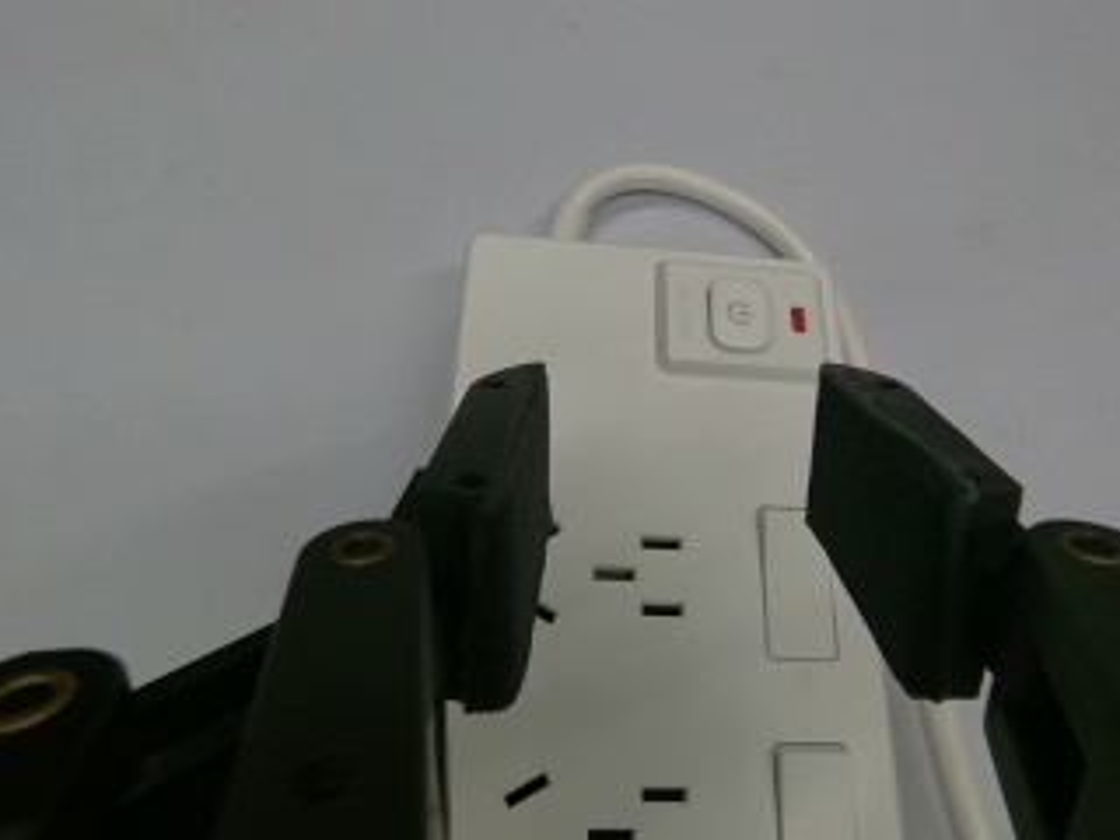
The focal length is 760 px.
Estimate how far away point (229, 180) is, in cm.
19.7
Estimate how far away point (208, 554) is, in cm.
15.9
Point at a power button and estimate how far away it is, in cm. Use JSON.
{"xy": [740, 323], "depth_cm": 16.7}
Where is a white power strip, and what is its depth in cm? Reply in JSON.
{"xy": [694, 726], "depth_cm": 13.4}
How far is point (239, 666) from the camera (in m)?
0.068
